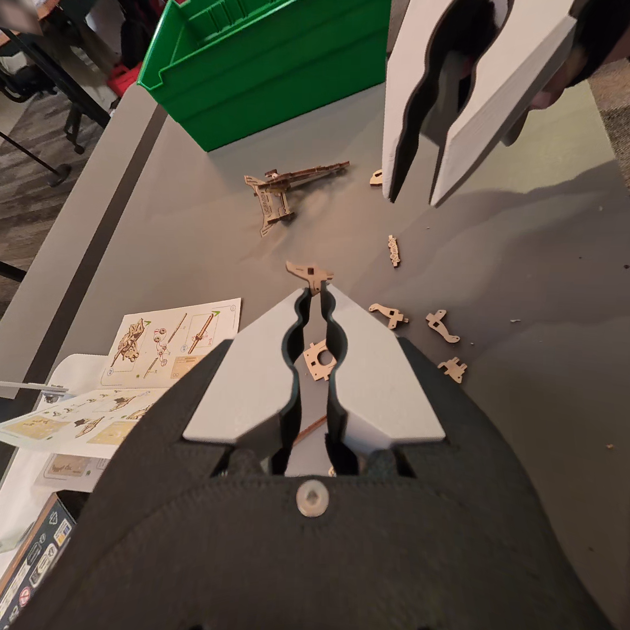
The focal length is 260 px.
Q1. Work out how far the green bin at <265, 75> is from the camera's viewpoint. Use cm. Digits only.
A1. 30.3

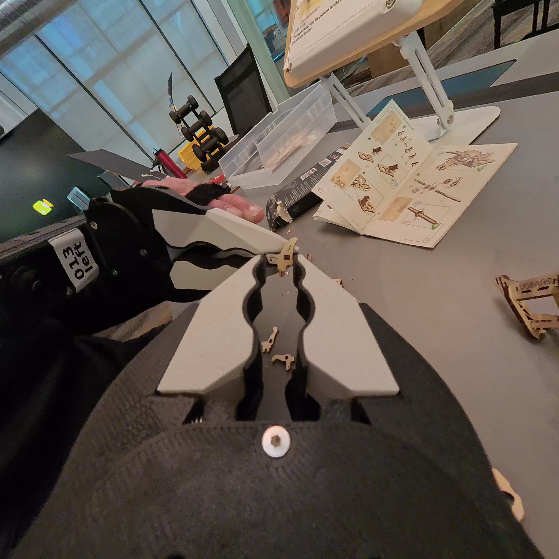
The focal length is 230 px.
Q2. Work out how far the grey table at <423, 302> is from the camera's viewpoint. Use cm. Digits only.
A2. 20.6

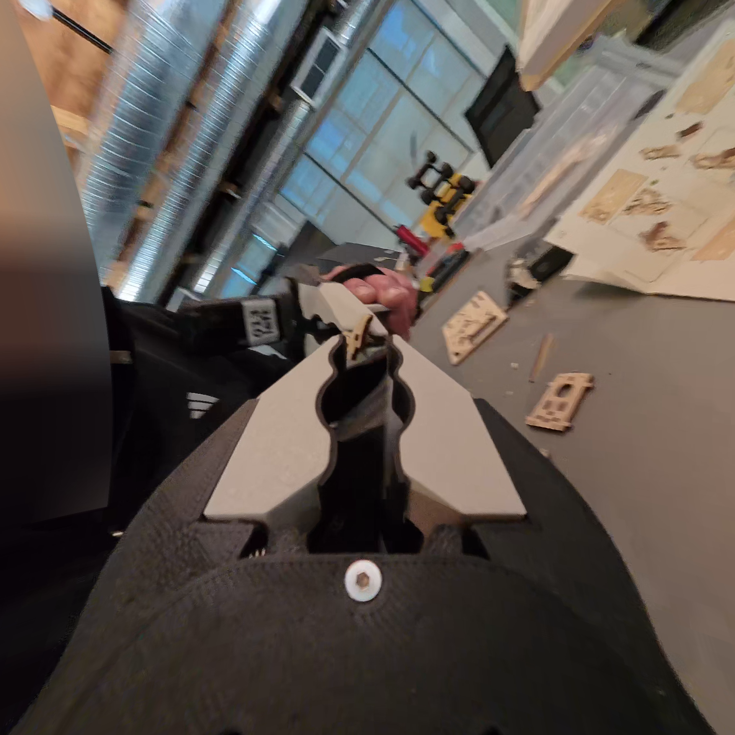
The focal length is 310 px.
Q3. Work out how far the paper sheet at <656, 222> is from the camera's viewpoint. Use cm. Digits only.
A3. 22.3

